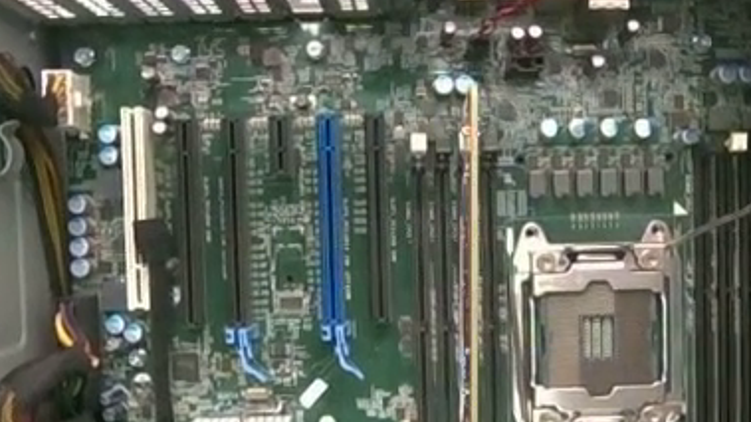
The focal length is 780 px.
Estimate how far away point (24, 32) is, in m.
0.324
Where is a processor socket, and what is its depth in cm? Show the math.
Pixel: (595, 329)
Endpoints: (511, 340), (678, 335)
Size in pixels = sqrt((678 - 511)^2 + (340 - 335)^2) = 167 px
True size ≈ 7.5 cm
Depth = focal length * true size / size in pixels = 780 * 7.5 / 167 = 35.0 cm
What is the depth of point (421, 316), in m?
0.346
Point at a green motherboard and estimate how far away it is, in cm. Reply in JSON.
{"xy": [639, 121], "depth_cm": 34.0}
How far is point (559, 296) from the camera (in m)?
0.346
